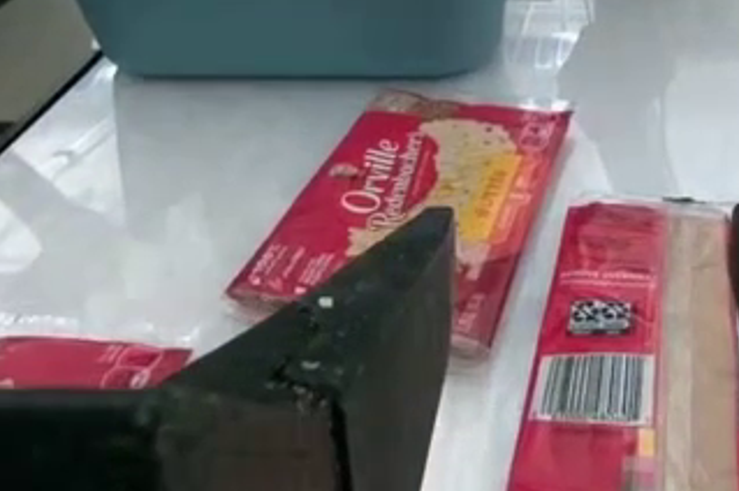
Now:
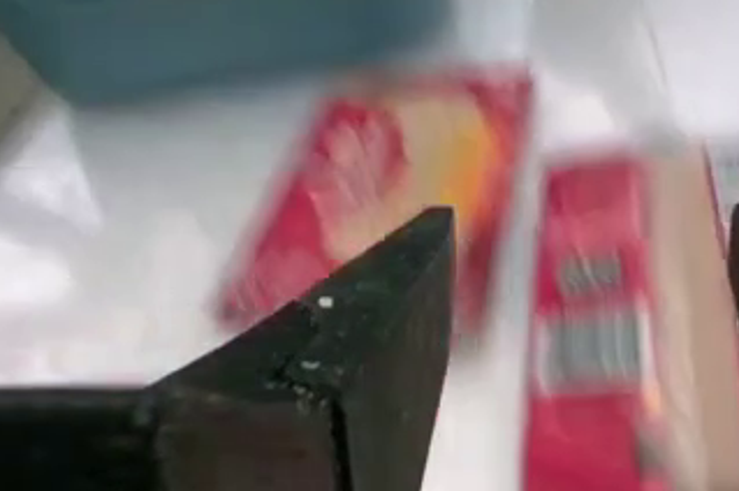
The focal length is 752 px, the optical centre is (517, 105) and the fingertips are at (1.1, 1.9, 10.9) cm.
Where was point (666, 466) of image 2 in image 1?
out of view
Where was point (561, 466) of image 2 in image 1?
out of view
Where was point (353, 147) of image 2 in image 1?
[386, 158]
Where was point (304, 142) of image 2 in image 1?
[340, 147]
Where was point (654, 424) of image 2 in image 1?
[645, 471]
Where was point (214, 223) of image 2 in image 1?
[233, 212]
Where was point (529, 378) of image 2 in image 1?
[528, 412]
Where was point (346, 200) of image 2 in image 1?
[371, 209]
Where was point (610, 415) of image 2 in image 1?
[603, 459]
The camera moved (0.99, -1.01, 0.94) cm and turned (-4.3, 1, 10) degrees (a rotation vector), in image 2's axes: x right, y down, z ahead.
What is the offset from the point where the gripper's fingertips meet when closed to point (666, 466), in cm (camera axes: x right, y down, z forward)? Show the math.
Match in image 1: out of view, so can't triangulate
Estimated depth ≈ 20.0 cm
Right of the camera = (x - centre x) × depth / focal length = (666 - 517) × 20.0 / 752 = 4.0 cm
Down from the camera = (y - centre y) × depth / focal length = (466 - 105) × 20.0 / 752 = 9.6 cm
From the fingertips = (right, down, depth) - fingertips = (4.0, 9.6, 20.0) - (1.1, 1.9, 10.9) = (2.9, 7.7, 9.1) cm
Would closing now pinch that exact spot? no
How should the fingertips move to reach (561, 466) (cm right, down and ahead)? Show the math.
Match in image 1: out of view, so can't triangulate
Estimated depth ≈ 20.4 cm
Right of the camera = (x - centre x) × depth / focal length = (561 - 517) × 20.4 / 752 = 1.2 cm
Down from the camera = (y - centre y) × depth / focal length = (466 - 105) × 20.4 / 752 = 9.8 cm
From the fingertips = (right, down, depth) - fingertips = (1.2, 9.8, 20.4) - (1.1, 1.9, 10.9) = (0.1, 7.9, 9.5) cm
Would closing now pinch that exact spot? no
